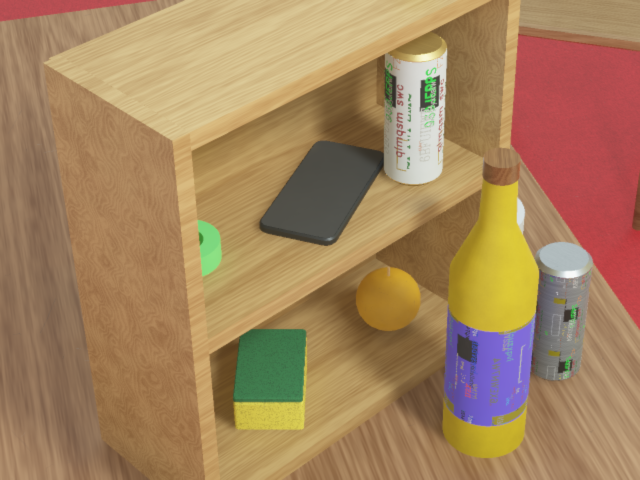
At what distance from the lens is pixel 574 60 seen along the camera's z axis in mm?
3642

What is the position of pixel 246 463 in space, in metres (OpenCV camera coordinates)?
(-0.066, 0.200, 1.263)

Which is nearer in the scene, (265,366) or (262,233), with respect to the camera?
(262,233)

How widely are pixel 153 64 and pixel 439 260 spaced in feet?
1.493

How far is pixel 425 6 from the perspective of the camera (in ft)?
3.736

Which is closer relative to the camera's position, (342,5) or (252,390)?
(342,5)

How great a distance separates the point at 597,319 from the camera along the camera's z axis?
1438mm

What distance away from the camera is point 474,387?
48.68 inches

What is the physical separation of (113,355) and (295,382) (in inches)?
6.88

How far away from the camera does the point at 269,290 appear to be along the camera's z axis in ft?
3.789

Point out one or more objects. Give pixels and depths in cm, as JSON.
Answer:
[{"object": "can", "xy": [560, 310], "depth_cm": 130.7}]

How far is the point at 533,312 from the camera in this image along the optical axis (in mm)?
1208

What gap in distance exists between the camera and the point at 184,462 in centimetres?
120.0

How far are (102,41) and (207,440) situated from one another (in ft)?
1.097

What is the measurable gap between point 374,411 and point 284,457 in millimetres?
109

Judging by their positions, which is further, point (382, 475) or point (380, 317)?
point (380, 317)

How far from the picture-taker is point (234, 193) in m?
1.268

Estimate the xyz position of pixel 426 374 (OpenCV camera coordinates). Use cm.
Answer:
(10.3, 13.0, 136.8)
